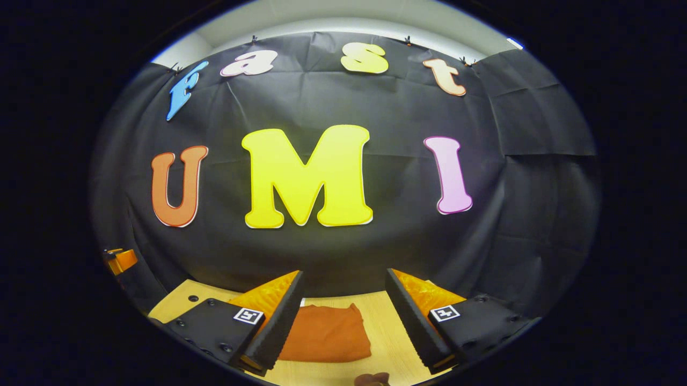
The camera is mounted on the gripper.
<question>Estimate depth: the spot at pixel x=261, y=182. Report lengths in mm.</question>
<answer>443mm, roughly.</answer>
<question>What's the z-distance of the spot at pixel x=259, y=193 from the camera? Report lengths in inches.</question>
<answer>It's roughly 17.4in from the lens.</answer>
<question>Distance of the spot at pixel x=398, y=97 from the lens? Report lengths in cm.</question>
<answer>About 51.1cm.</answer>
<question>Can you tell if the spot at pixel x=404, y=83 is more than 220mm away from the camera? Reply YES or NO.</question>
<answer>YES</answer>
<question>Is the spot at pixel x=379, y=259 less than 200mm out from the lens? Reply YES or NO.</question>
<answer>NO</answer>
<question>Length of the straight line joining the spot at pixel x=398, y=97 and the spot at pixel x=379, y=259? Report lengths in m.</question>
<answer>Estimated: 0.644m.</answer>
